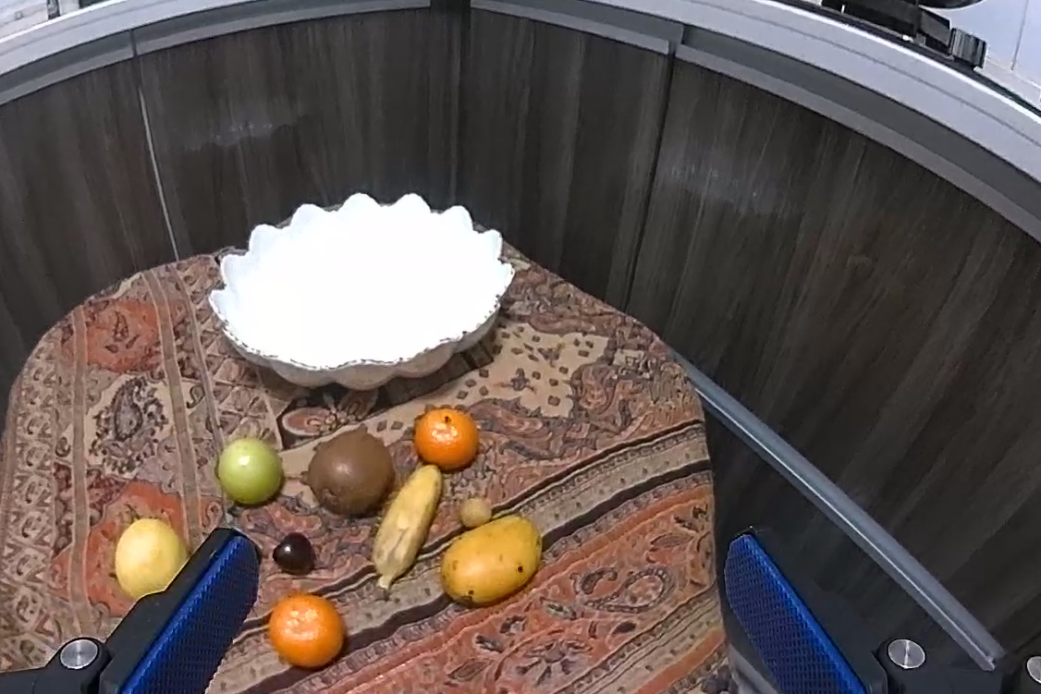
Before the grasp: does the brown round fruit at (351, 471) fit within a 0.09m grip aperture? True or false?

true

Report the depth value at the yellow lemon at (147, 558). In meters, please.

Its depth is about 0.299m.

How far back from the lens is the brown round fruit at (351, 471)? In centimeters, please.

I'd estimate 37.2cm.

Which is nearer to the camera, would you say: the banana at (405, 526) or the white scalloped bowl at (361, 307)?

The nearer one is the banana.

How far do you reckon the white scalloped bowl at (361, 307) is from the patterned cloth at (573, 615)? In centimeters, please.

About 37.0cm.

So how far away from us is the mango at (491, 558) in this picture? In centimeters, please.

Looks like 33.9cm.

